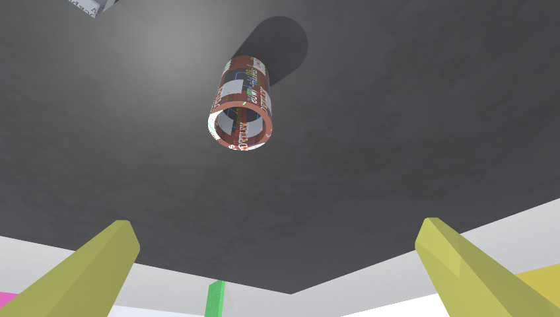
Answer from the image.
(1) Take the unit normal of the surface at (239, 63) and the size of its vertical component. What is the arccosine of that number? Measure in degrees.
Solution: 88
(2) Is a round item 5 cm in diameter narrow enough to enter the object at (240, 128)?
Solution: no
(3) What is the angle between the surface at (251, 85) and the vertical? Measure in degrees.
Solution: 2
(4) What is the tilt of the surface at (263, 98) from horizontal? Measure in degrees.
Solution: 88
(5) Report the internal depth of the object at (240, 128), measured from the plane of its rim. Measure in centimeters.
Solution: 7
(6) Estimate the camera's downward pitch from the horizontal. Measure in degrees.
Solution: 43
